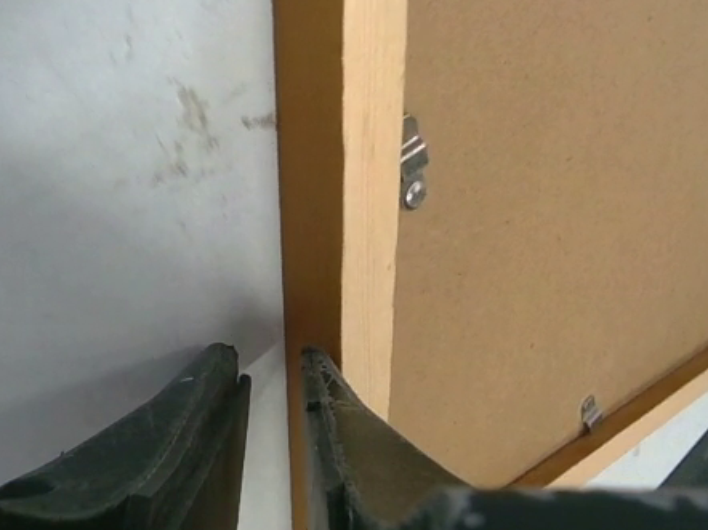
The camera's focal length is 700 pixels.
How far is it, along the gripper's heading, from the fingertips to the plain brown backing board at pixel (683,44) (centimeters)? -> 11.1
how far sideways is the plain brown backing board at pixel (683,44) from the tool tip
(in centimeters) Positive means right. -> +12.5
